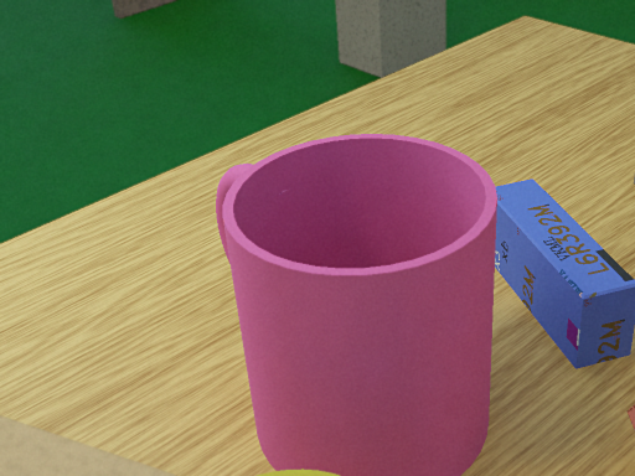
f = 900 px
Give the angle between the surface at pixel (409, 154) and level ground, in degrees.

90

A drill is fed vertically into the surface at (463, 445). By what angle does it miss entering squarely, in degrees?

90

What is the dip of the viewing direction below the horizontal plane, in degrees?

33

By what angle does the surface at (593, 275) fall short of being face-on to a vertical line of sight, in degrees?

0

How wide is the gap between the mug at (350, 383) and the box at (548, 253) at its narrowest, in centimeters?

3.5

